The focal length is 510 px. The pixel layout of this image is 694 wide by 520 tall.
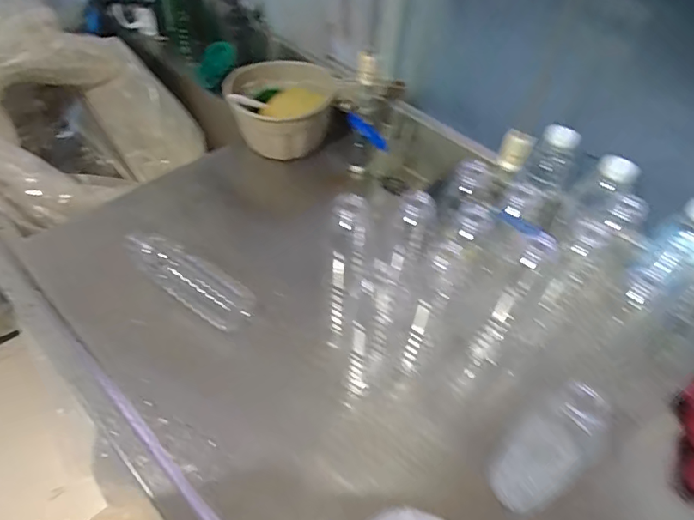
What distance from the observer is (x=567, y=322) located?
0.636 m

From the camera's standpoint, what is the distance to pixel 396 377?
2.047ft

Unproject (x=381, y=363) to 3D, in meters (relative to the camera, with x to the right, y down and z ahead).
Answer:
(0.042, 0.126, 0.617)

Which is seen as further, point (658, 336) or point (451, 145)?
point (451, 145)

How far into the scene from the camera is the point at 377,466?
60.2cm

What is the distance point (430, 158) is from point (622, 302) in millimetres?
395

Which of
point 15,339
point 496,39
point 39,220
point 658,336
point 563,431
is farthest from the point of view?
point 15,339

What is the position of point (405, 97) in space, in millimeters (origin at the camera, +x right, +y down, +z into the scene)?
(109, -302, 940)

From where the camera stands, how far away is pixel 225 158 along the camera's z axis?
88.9cm

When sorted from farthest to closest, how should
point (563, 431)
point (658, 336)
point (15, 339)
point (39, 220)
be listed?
1. point (15, 339)
2. point (39, 220)
3. point (658, 336)
4. point (563, 431)

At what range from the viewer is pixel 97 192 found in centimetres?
84.7

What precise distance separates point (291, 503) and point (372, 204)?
51.5 centimetres

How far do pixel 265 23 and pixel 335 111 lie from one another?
38.8cm

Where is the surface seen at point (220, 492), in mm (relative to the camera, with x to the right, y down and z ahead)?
(-134, 247, 536)

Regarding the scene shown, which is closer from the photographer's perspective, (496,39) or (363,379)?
(363,379)

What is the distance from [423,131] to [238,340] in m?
0.449

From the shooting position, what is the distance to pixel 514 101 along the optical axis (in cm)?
100.3

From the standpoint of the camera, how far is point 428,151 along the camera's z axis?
0.859m

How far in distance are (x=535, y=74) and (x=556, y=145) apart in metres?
0.431

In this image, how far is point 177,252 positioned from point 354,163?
1.093ft

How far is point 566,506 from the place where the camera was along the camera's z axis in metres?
0.553

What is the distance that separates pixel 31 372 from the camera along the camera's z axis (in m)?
1.543

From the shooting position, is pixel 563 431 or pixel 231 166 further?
pixel 231 166
